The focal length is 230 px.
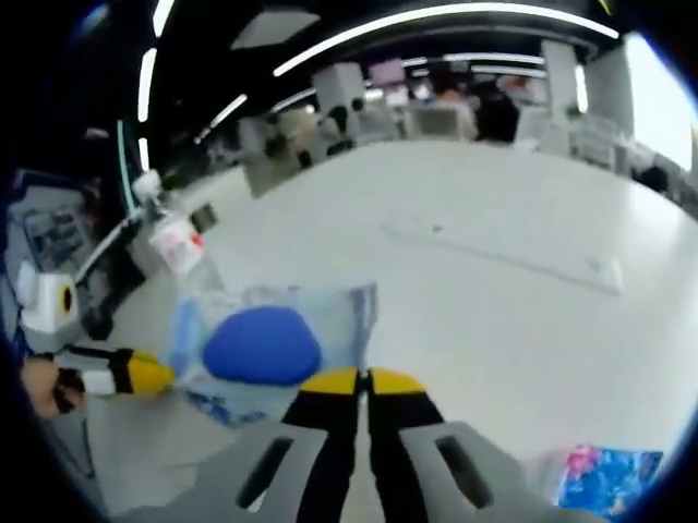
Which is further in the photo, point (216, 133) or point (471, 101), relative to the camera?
point (216, 133)

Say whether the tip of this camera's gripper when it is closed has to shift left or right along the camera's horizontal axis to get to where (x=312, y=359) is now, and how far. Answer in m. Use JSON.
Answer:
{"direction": "left", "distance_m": 0.044}

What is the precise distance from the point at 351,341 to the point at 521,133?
1958 millimetres

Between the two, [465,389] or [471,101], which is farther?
[471,101]

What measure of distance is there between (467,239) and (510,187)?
0.633 ft

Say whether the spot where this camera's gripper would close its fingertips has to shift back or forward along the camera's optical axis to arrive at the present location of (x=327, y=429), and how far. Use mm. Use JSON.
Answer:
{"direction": "back", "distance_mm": 69}

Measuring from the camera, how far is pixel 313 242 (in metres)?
0.303

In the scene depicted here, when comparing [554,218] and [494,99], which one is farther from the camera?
[494,99]

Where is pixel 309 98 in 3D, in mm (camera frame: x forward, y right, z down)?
(3842, -1040, -3506)

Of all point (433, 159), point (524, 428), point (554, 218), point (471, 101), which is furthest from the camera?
point (471, 101)

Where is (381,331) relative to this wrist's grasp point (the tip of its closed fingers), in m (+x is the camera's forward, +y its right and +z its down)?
(0.045, 0.006, -0.005)

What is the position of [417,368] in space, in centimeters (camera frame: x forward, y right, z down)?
(14.2, 3.9, 6.9)

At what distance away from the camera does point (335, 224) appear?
0.330 metres

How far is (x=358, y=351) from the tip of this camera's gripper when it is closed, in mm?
31

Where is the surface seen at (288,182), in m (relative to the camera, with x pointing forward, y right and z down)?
(0.621, -0.204, -0.243)

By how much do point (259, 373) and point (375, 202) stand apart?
30.0 cm

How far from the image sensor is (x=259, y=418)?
0.123 metres

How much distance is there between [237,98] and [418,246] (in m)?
5.475

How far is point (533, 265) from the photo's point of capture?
0.182 meters

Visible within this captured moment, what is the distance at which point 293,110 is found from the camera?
12.788 feet

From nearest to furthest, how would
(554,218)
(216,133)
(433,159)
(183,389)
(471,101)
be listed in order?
(183,389) < (554,218) < (433,159) < (471,101) < (216,133)

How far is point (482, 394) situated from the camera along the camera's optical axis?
11.3 cm

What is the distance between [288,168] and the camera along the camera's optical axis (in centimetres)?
401.0

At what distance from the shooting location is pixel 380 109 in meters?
2.172

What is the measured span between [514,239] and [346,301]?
0.197 m

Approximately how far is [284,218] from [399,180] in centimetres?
23.2

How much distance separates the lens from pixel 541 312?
0.469ft
